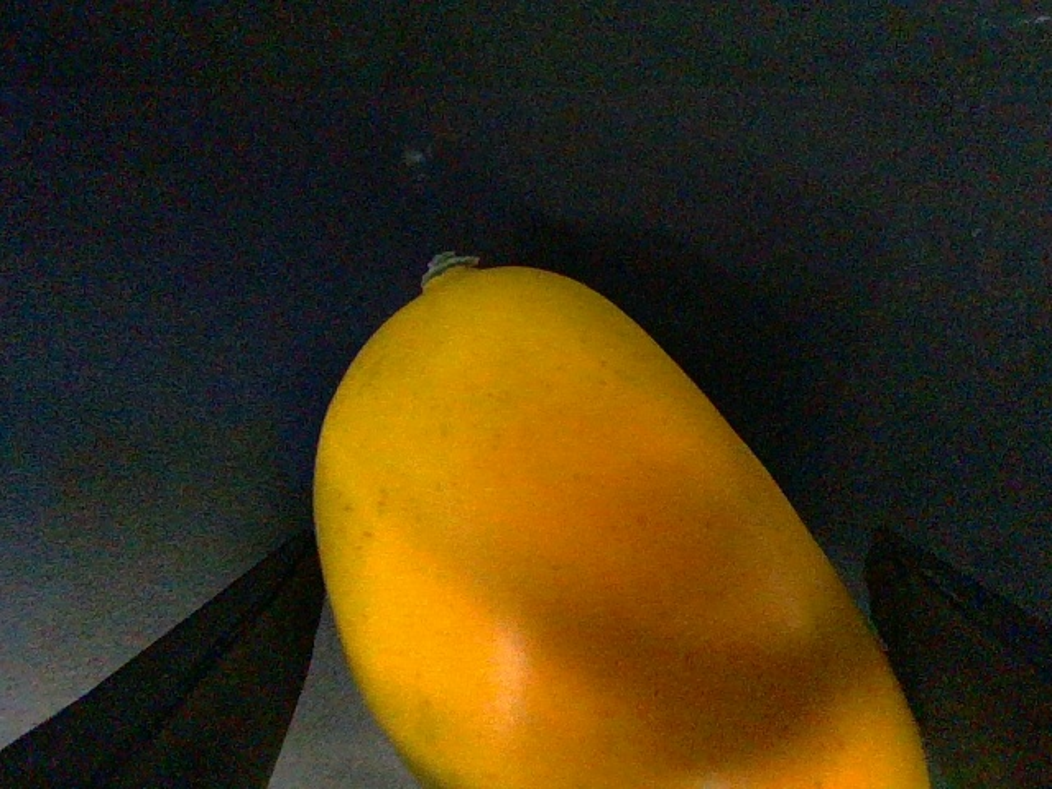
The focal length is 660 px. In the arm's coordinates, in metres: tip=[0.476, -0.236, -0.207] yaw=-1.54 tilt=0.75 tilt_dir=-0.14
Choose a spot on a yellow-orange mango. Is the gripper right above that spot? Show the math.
Yellow-orange mango: pixel (576, 559)
Spot straight below the gripper: (578, 549)
Gap right in the picture ≈ -0.008 m
Gap up in the picture ≈ -0.001 m
Picture right, in the arm's axes = (cos(yaw), sin(yaw)) = (cos(-1.54), sin(-1.54)) = (0.031, -1.000)
Picture up, in the arm's axes = (-sin(yaw), cos(yaw)) = (1.000, 0.031)
Move = gap right × picture right + gap up × picture up = -0.008 × (0.031, -1.000) + (-0.001) × (1.000, 0.031) = (-0.001, 0.008) m
New position = tip + move = (0.476, -0.236) + (-0.001, 0.008) = (0.475, -0.228) m
Length of the move = √((-0.001)² + 0.008²) = 0.008 m
Lined up (within 0.02 m)? 0.008 < 0.02, so yes
